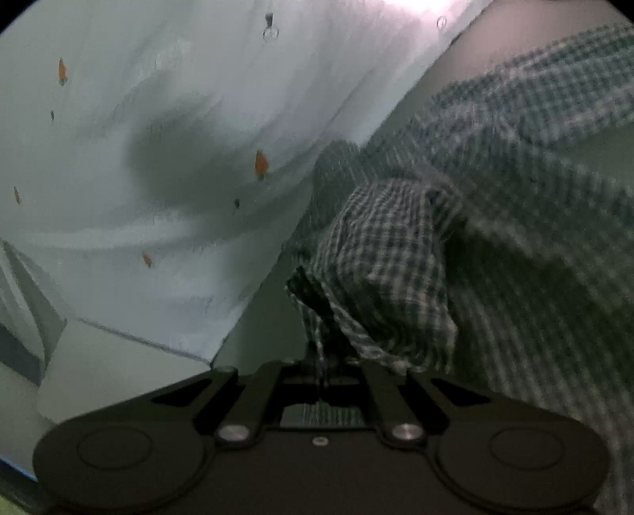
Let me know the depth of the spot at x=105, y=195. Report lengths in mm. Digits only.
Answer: 537
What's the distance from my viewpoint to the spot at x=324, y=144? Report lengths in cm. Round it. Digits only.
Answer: 56
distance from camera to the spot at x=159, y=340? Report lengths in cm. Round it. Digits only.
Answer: 85
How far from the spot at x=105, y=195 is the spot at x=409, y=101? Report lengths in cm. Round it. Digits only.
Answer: 70
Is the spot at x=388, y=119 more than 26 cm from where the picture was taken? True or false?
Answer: true
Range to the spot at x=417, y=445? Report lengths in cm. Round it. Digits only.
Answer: 5
